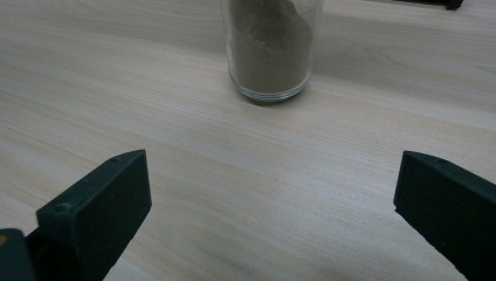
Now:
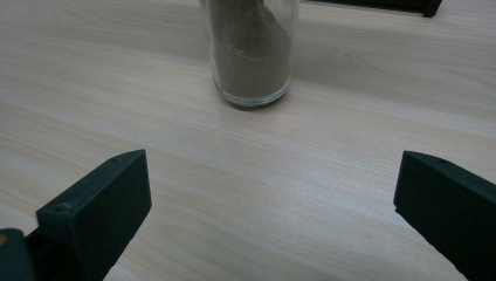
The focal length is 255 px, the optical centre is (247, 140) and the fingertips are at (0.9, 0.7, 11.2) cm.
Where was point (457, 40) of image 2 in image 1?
[484, 34]
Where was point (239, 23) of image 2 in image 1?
[259, 13]
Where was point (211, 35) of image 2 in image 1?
[229, 26]
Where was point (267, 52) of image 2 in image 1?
[288, 44]
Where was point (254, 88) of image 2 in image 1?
[273, 82]
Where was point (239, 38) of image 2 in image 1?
[259, 29]
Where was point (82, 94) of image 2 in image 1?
[92, 86]
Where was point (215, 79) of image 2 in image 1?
[232, 72]
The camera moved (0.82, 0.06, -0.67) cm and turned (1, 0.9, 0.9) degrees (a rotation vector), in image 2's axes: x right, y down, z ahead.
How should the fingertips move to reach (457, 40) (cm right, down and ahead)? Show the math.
Same point in image 1: (484, 34)
Lens distortion: small
Corrected for the turn = (484, 34) rotated by (-1, -0.9, -0.9) degrees = (473, 37)
Parallax in x = 473 - 457 = 16 px
Pixels from centre = 473 - 247 = 226 px
Depth = (focal length * move right - pixels from centre * move ahead) / parallax = (255 * 0.82 - 226 * (-0.67)) / 16 = (209.1 - (-151.42)) / 16 = 360.52 / 16 = 22.5 cm
Right of the camera ≈ 18.7 cm
Down from the camera ≈ -8.9 cm
From the fingertips = (right, down, depth) - fingertips = (18.7, -8.9, 22.5) - (0.9, 0.7, 11.2) = (17.8, -9.6, 11.3) cm
Between the fingers? no
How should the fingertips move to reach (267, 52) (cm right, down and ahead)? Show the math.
Same point in image 1: (288, 44)
Lens distortion: small
Corrected for the turn = (288, 44) rotated by (-1, -0.9, -0.9) degrees = (282, 49)
Parallax in x = 282 - 267 = 15 px
Pixels from centre = 282 - 247 = 35 px
Depth = (focal length * move right - pixels from centre * move ahead) / parallax = (255 * 0.82 - 35 * (-0.67)) / 15 = (209.1 - (-23.45)) / 15 = 232.55 / 15 = 15.5 cm
Right of the camera = (x - centre x) * depth / focal length = (267 - 247) * 15.5 / 255 = 1.2 cm
Down from the camera = (y - centre y) * depth / focal length = (52 - 140) * 15.5 / 255 = -5.3 cm
From the fingertips = (right, down, depth) - fingertips = (1.2, -5.3, 15.5) - (0.9, 0.7, 11.2) = (0.3, -6.0, 4.3) cm
Between the fingers? no
